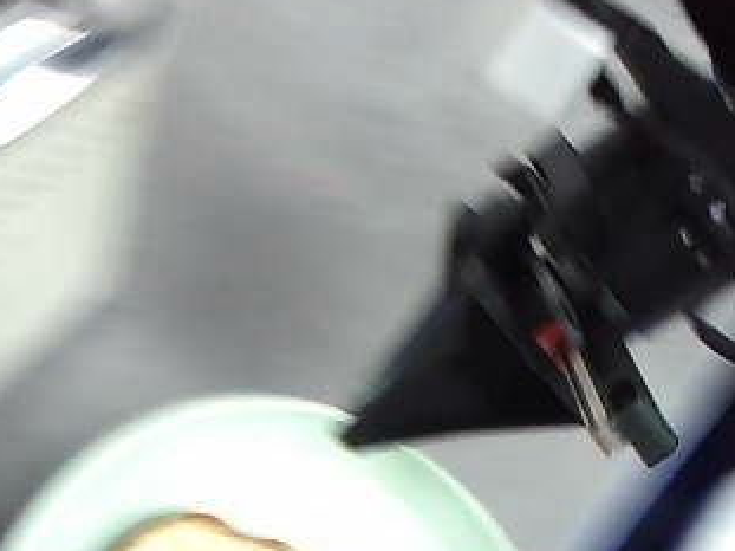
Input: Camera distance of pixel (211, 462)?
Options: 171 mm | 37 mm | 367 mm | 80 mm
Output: 367 mm
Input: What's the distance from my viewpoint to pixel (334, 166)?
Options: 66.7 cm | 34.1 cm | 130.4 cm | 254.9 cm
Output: 66.7 cm
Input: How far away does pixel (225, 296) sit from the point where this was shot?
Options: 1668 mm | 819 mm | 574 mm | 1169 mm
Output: 574 mm
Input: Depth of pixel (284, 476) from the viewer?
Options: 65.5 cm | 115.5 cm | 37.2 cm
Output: 37.2 cm
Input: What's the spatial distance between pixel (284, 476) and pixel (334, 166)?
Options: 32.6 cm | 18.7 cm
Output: 32.6 cm
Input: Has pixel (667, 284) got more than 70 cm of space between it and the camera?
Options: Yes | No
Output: No
